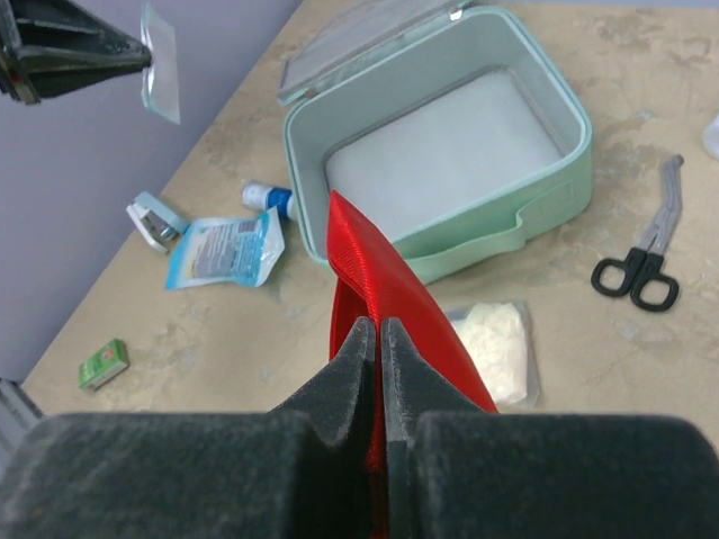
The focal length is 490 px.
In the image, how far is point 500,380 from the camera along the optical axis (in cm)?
37.5

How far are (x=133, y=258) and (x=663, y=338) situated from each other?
24.33 inches

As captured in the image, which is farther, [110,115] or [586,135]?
[110,115]

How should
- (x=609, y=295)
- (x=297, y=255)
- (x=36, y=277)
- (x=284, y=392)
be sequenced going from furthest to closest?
1. (x=36, y=277)
2. (x=297, y=255)
3. (x=284, y=392)
4. (x=609, y=295)

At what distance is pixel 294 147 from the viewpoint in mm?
503

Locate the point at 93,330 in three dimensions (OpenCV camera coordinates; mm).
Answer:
(-337, 77, 634)

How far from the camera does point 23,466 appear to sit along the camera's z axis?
1.33 inches

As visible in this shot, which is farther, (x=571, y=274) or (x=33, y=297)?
(x=33, y=297)

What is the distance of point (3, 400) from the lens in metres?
0.642

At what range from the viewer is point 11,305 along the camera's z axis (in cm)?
64.2

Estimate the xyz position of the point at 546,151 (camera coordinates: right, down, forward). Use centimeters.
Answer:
(17.9, -11.3, 45.9)

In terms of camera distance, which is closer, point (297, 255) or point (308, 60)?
point (297, 255)

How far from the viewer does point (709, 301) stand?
349mm

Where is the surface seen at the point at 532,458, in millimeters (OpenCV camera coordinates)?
(12, 13, 32)

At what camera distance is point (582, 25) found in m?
0.521

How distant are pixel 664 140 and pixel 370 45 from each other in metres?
0.297

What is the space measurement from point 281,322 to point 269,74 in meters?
0.408

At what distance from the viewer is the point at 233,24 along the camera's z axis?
0.741 metres

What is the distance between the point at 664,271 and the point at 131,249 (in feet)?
2.062

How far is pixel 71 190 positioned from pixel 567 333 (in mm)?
622

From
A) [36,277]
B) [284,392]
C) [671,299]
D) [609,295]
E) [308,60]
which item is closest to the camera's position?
[671,299]

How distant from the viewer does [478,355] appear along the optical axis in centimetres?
39.4

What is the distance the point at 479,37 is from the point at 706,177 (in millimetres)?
254
